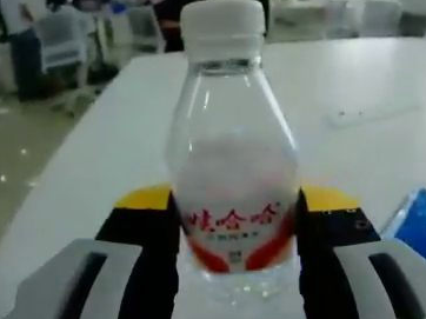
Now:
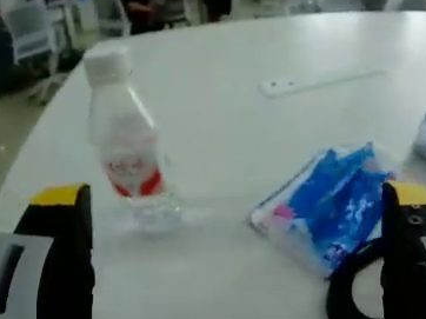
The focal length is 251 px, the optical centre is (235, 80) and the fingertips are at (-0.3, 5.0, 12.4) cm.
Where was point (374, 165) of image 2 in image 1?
out of view
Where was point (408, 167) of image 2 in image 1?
out of view
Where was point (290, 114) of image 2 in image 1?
[361, 145]
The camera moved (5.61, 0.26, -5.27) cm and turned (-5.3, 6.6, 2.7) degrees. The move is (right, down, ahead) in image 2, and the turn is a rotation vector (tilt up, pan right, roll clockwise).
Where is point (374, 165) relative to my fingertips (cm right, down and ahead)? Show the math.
Match in image 1: out of view, so can't triangulate
Depth by eye ≈ 22.3 cm
Right of the camera ≈ 14.6 cm
Down from the camera ≈ 8.9 cm
Offset = (right, down, depth) - fingertips = (14.6, 8.9, 22.3) - (-0.3, 5.0, 12.4) = (14.9, 3.9, 9.9) cm
Would the fingertips close on that exact spot? no
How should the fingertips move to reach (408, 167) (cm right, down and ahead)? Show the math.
Match in image 1: out of view, so can't triangulate
Depth by eye ≈ 24.4 cm
Right of the camera ≈ 21.6 cm
Down from the camera ≈ 10.8 cm
Offset = (right, down, depth) - fingertips = (21.6, 10.8, 24.4) - (-0.3, 5.0, 12.4) = (21.9, 5.8, 12.0) cm
Would the fingertips close on that exact spot? no
